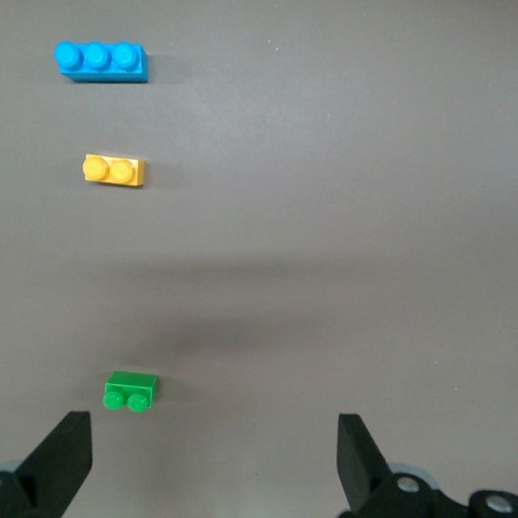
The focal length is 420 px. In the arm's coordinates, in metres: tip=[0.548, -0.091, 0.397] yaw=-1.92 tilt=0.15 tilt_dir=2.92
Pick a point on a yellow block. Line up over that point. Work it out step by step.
Yellow block: pixel (106, 169)
Where the gripper would land: (229, 241)
Error right in the picture ≈ -0.140 m
Error up in the picture ≈ 0.096 m
Picture right, in the arm's axes = (cos(yaw), sin(yaw)) = (cos(-1.92), sin(-1.92)) = (-0.342, -0.940)
Picture up, in the arm's axes = (-sin(yaw), cos(yaw)) = (0.940, -0.342)
Move = error right · picture right + error up · picture up = -0.140 · (-0.342, -0.940) + 0.096 · (0.940, -0.342) = (0.138, 0.099) m
Goal = tip + move = (0.548, -0.091) + (0.138, 0.099) = (0.686, 0.008) m
Distance to move = √(0.138² + 0.099²) = 0.170 m
Lined up before the move (within 0.02 m)? 0.170 ≥ 0.02, so no
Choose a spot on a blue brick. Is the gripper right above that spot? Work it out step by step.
Blue brick: pixel (94, 62)
Where the gripper would land: (229, 241)
Error right in the picture ≈ -0.142 m
Error up in the picture ≈ 0.212 m
Picture right, in the arm's axes = (cos(yaw), sin(yaw)) = (cos(-1.92), sin(-1.92)) = (-0.342, -0.940)
Picture up, in the arm's axes = (-sin(yaw), cos(yaw)) = (0.940, -0.342)
Move = error right · picture right + error up · picture up = -0.142 · (-0.342, -0.940) + 0.212 · (0.940, -0.342) = (0.248, 0.061) m
Goal = tip + move = (0.548, -0.091) + (0.248, 0.061) = (0.796, -0.030) m
Distance to move = √(0.248² + 0.061²) = 0.255 m
Lined up (within 0.02 m)? 0.255 ≥ 0.02, so no
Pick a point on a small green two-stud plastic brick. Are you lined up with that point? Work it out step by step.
Small green two-stud plastic brick: pixel (133, 389)
Where the gripper would land: (229, 241)
Error right in the picture ≈ -0.131 m
Error up in the picture ≈ -0.188 m
Picture right, in the arm's axes = (cos(yaw), sin(yaw)) = (cos(-1.92), sin(-1.92)) = (-0.342, -0.940)
Picture up, in the arm's axes = (-sin(yaw), cos(yaw)) = (0.940, -0.342)
Move = error right · picture right + error up · picture up = -0.131 · (-0.342, -0.940) + (-0.188) · (0.940, -0.342) = (-0.132, 0.187) m
Goal = tip + move = (0.548, -0.091) + (-0.132, 0.187) = (0.416, 0.096) m
Distance to move = √((-0.132)² + 0.187²) = 0.229 m
Lined up (within 0.02 m)? 0.229 ≥ 0.02, so no
